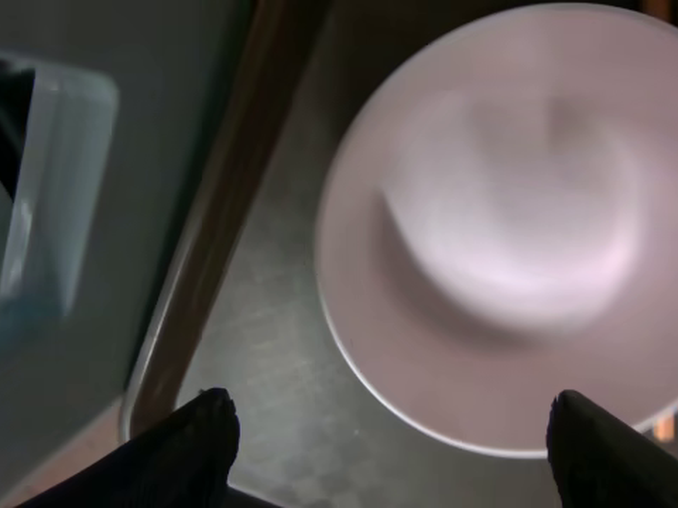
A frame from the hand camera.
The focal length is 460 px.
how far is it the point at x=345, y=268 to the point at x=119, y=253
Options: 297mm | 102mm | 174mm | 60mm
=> 60mm
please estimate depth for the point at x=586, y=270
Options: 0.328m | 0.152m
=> 0.152m
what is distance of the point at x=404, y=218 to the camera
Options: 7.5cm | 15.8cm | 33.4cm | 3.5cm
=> 15.8cm
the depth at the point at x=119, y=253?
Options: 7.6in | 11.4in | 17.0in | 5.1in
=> 5.1in
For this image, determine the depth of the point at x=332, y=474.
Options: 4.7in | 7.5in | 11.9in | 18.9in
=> 7.5in
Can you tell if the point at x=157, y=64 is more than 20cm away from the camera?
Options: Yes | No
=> No
